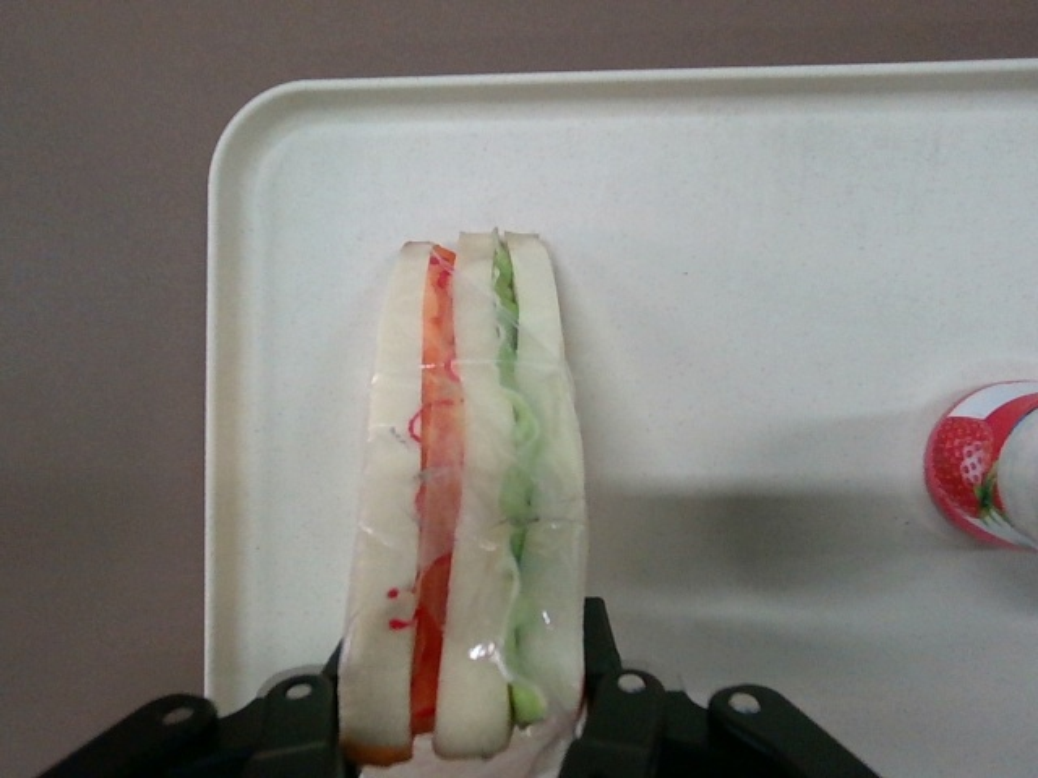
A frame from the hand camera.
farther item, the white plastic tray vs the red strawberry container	the white plastic tray
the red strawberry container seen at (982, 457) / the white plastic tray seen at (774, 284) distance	7 cm
